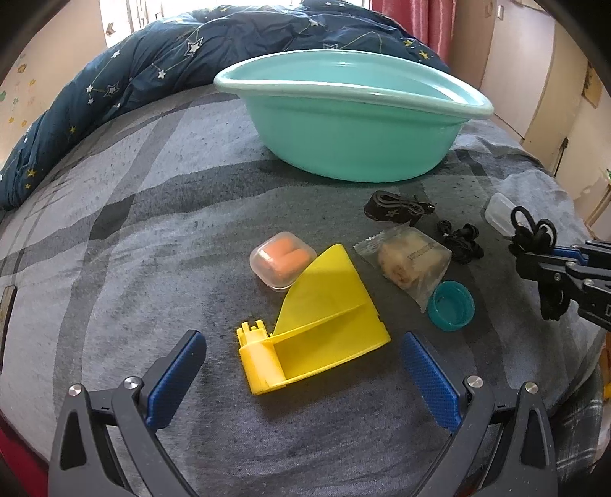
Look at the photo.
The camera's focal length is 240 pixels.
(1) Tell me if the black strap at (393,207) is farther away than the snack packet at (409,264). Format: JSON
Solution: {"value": true}
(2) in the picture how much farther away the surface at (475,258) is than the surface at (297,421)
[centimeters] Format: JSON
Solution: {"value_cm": 4.7}
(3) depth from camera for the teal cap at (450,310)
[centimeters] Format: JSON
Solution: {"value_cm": 12.4}
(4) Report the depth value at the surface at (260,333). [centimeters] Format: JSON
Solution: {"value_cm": 11.3}
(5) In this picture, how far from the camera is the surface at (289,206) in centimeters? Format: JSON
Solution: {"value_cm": 17.6}
